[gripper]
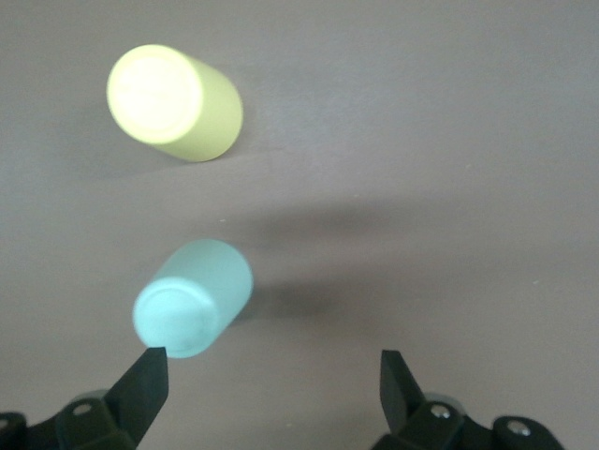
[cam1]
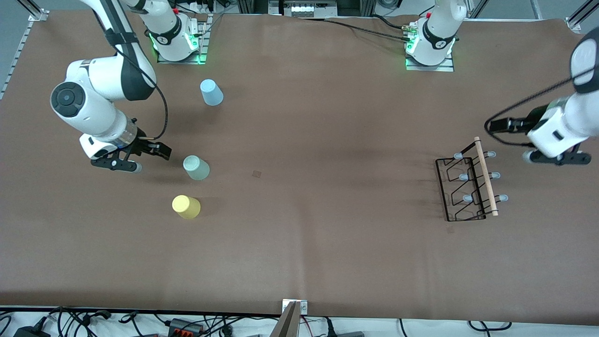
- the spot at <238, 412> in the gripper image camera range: 335 millimeters
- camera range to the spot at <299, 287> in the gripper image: 314 millimeters
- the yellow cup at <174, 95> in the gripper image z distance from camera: 210 millimeters
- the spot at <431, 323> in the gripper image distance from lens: 317 millimeters
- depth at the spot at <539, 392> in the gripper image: 326 millimeters
